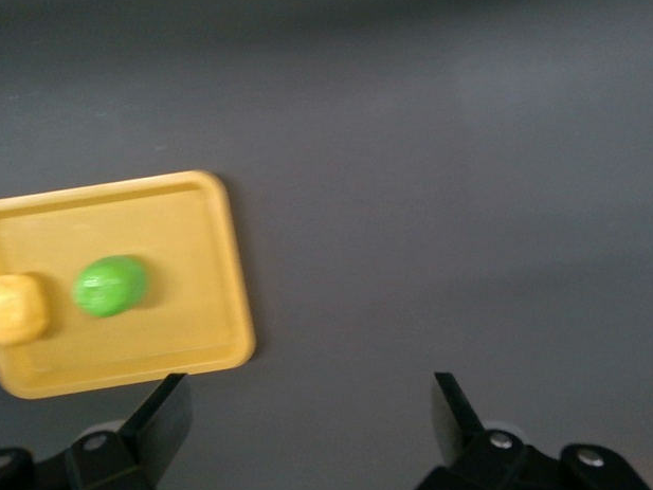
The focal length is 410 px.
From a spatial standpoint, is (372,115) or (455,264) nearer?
(372,115)

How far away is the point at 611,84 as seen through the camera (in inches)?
20.95

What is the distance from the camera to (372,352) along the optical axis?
1.912ft

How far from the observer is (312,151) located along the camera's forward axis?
529mm

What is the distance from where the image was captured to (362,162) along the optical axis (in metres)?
0.534

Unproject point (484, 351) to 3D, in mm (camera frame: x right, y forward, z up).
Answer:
(229, 591, -155)

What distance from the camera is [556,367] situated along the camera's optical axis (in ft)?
1.975

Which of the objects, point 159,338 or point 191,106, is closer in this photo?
point 191,106

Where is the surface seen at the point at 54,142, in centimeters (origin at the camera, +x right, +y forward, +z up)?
(-34.1, 51.1, 12.9)

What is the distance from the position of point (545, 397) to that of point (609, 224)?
0.885 ft

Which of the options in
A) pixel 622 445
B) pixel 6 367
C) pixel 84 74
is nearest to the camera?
pixel 84 74

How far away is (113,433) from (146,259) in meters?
0.466

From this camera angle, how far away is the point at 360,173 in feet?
1.761

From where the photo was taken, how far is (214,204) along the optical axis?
509 mm

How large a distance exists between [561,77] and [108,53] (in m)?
0.575

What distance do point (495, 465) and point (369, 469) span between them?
23.43 inches

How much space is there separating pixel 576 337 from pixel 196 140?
601 mm

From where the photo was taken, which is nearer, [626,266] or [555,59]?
[555,59]

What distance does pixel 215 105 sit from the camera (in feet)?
1.682

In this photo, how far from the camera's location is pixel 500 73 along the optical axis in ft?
1.715

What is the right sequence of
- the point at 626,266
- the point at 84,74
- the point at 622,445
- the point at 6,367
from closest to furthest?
the point at 84,74, the point at 6,367, the point at 626,266, the point at 622,445

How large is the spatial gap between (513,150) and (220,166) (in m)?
0.387

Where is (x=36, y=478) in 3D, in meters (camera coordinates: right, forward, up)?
(-0.072, 0.102, -0.058)
